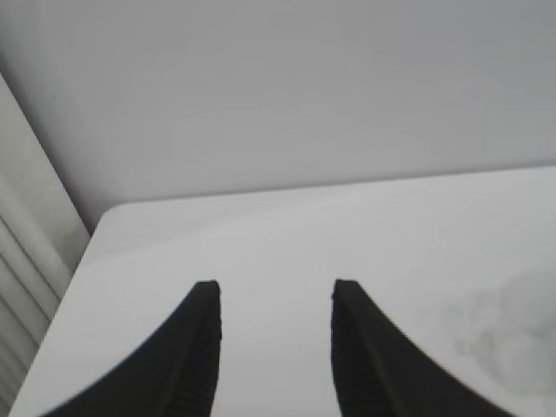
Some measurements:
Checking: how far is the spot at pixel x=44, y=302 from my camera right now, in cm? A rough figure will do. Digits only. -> 61
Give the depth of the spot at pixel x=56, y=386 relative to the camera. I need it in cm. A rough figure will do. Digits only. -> 47
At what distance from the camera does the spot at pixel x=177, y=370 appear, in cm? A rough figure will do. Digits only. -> 8
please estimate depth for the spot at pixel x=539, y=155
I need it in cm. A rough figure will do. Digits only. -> 63
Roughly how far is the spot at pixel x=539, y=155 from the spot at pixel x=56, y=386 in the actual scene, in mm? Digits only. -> 599
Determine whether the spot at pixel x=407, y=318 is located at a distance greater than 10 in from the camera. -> yes
